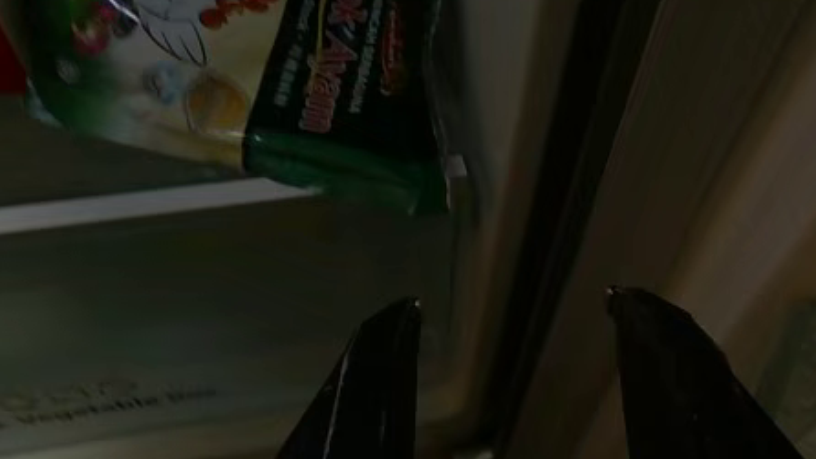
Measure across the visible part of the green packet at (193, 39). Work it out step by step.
Physical size ≈ 16.7 cm
Edges: (33, 44), (431, 33)
Apparent size = √((431 − 33)² + (44 − 33)²) = 398 px
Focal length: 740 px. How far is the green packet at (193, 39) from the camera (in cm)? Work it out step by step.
Depth = focal length × physical size ÷ apparent size = 740 × 16.7 ÷ 398 = 31.1 cm
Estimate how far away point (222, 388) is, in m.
0.478
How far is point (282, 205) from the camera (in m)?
0.321
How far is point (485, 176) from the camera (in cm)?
31.2
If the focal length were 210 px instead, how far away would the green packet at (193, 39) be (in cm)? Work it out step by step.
Depth = focal length × physical size ÷ apparent size = 210 × 16.7 ÷ 398 = 8.8 cm
